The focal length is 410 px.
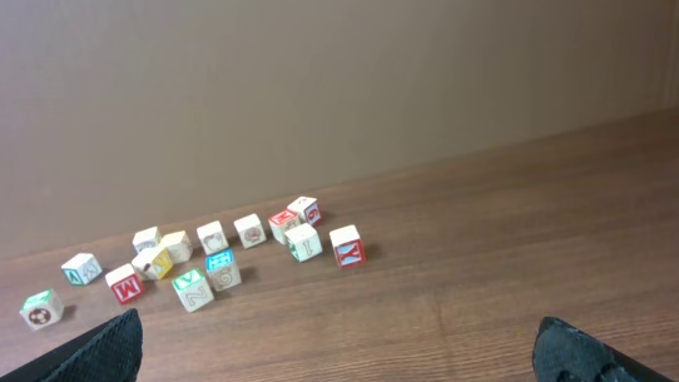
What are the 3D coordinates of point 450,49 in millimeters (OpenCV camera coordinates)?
(156, -199, 567)

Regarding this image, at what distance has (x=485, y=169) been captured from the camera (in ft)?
1.855

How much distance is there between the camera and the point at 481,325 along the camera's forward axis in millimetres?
325

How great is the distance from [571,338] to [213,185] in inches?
24.16

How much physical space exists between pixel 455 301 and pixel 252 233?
10.74 inches

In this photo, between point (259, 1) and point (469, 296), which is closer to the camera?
point (469, 296)

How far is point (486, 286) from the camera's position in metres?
0.363

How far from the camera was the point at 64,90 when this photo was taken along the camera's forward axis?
0.570m

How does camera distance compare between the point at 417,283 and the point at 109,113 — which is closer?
the point at 417,283

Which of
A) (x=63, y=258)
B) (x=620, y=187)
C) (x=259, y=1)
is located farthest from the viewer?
(x=63, y=258)

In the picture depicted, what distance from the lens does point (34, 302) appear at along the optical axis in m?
0.467

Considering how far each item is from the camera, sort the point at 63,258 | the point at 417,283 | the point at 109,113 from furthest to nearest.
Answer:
the point at 63,258 > the point at 109,113 > the point at 417,283

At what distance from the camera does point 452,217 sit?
0.479 metres

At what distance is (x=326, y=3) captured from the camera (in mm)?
535

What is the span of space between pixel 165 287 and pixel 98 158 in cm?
26.4

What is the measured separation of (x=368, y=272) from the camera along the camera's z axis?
0.422 meters

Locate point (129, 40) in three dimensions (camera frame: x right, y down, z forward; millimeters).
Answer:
(-285, -205, 545)

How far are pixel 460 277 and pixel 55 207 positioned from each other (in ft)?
2.070

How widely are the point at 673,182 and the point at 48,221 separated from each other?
34.14 inches

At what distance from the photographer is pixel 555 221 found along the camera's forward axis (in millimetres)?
424

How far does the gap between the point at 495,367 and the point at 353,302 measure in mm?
139

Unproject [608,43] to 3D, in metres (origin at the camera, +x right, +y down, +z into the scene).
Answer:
(0.382, -0.210, 0.570)
